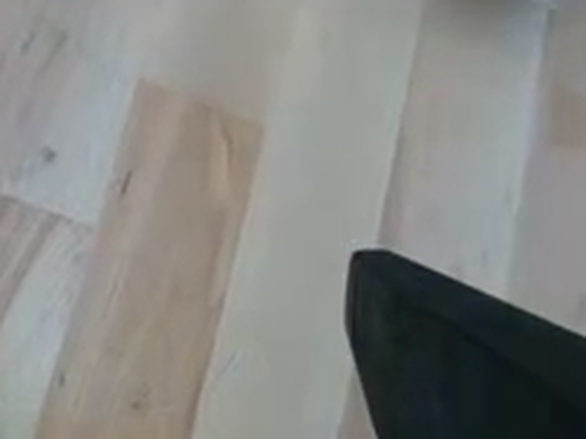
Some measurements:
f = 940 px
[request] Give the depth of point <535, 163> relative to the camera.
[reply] It's roughly 35 centimeters from the lens.
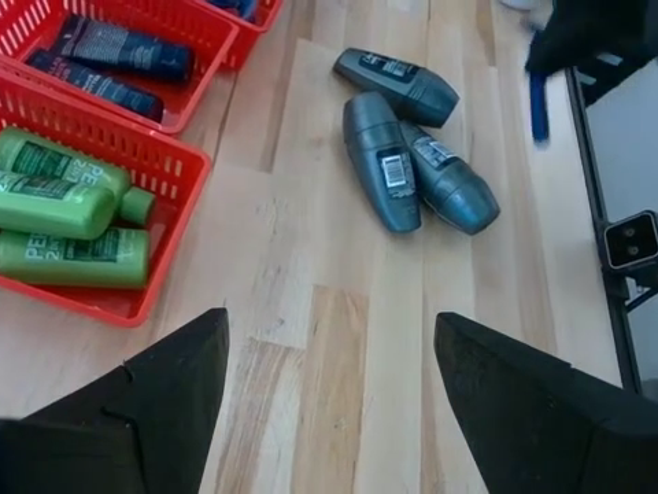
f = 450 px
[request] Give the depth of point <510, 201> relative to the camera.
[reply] It's roughly 43 centimeters from the lens.
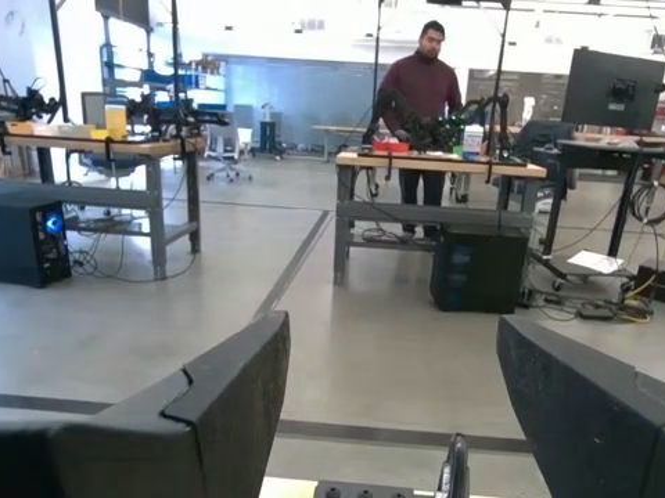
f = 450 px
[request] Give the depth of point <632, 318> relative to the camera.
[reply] It's roughly 218 centimeters from the lens.
